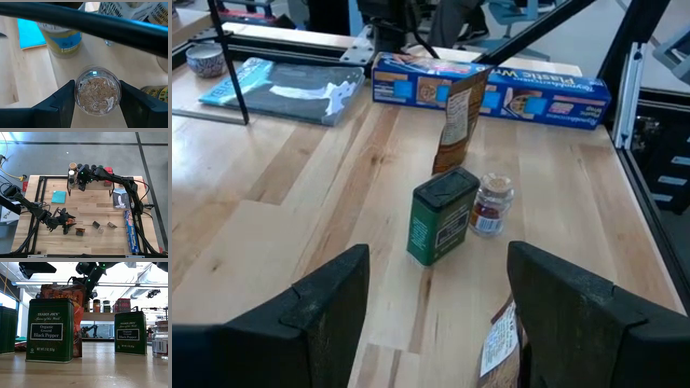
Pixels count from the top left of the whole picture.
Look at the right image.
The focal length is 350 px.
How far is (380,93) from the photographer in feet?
1.773

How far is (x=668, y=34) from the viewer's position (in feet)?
5.979

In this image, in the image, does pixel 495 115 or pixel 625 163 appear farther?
pixel 495 115

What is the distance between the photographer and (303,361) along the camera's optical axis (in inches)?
2.16

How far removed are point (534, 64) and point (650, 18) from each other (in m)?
0.205

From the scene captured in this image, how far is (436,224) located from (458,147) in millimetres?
158

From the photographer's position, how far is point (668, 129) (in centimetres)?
60.7

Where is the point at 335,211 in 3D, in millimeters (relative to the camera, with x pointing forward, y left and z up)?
(374, 104, -19)

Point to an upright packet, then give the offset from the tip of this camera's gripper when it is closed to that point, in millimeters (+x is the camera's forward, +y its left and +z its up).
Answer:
(457, 114), offset (281, -27, 108)

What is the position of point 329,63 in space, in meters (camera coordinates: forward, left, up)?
(0.602, 0.180, 0.231)

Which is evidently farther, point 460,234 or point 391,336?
point 460,234

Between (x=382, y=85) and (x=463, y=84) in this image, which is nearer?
(x=463, y=84)

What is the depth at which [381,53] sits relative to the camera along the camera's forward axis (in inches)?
21.47

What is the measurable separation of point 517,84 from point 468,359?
38.7 cm

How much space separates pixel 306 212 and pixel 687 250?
1.608 m

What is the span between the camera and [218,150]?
427 millimetres

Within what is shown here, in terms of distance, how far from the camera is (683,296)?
1.132 ft

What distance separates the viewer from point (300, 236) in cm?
34.4
